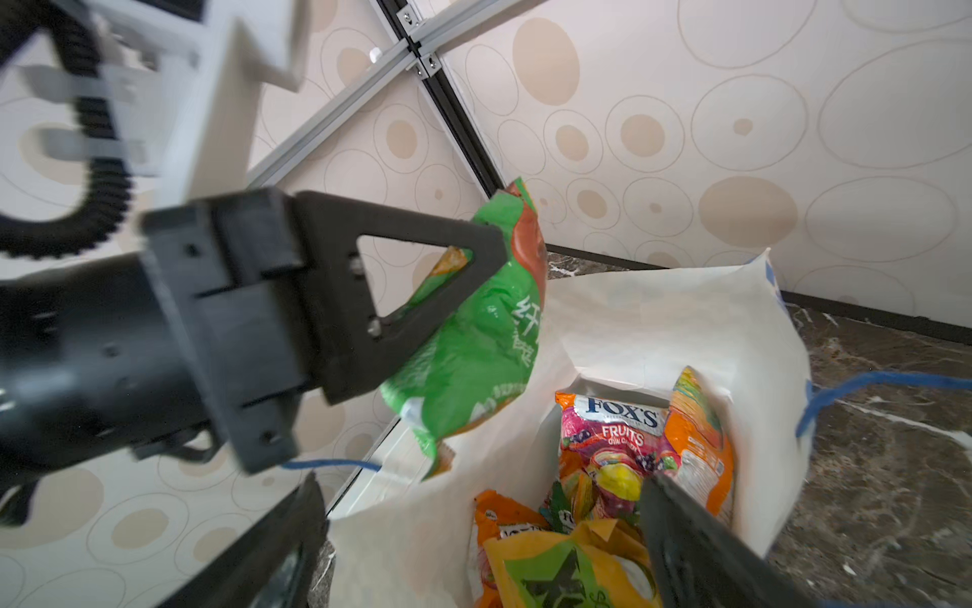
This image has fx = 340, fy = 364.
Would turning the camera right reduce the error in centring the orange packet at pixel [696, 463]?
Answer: yes
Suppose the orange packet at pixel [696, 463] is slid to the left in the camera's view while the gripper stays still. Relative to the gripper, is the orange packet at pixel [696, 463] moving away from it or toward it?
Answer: toward it
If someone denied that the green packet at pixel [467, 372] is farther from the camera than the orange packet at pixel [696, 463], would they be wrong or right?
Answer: right
